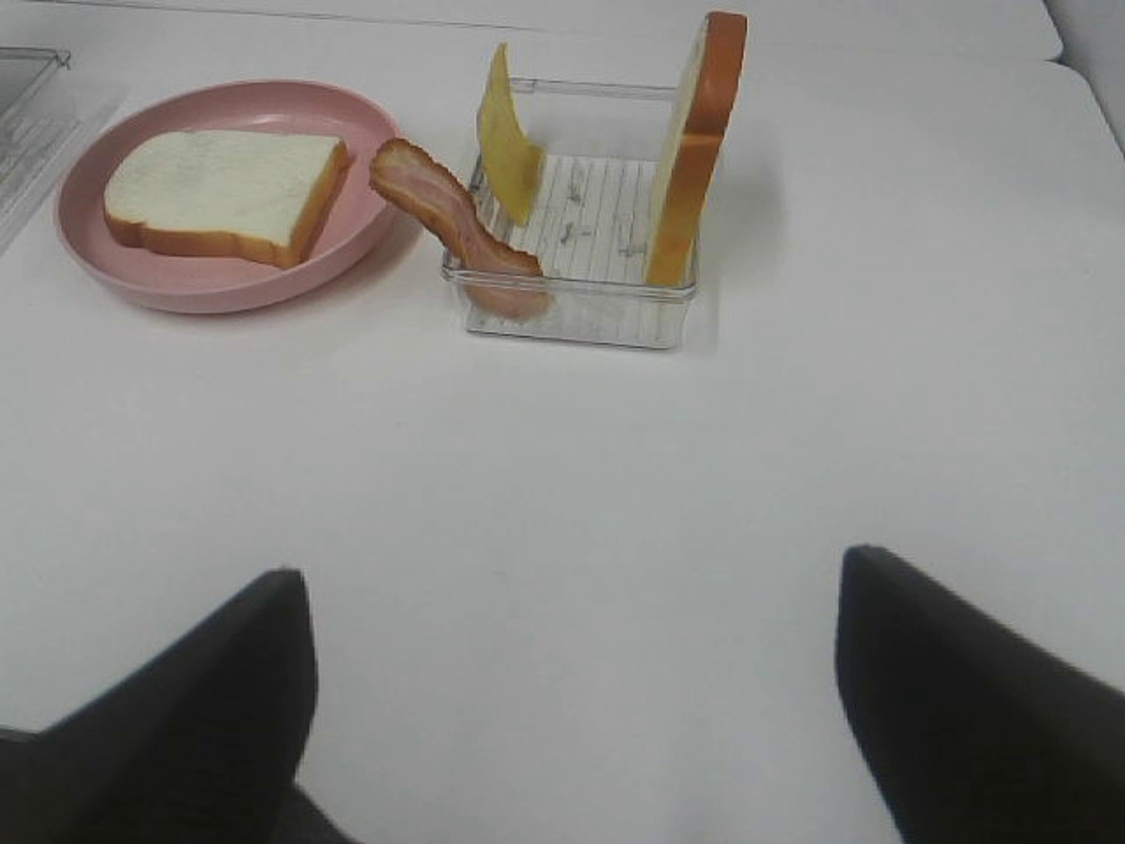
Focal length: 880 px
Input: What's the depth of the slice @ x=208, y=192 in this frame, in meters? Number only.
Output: 0.525
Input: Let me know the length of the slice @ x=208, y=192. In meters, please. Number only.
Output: 0.134
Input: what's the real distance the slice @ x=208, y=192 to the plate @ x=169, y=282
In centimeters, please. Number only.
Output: 5.9
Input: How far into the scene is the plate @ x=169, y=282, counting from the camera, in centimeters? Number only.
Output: 51.0
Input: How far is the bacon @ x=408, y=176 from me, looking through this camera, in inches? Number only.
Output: 17.6
